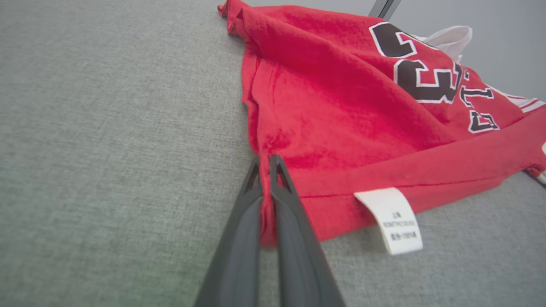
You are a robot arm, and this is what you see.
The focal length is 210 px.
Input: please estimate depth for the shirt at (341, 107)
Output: Close to 0.169 m.
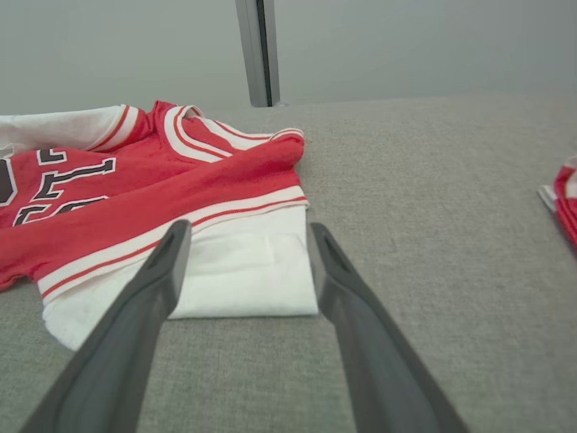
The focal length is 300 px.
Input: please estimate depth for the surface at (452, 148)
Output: Close to 0.236 m.
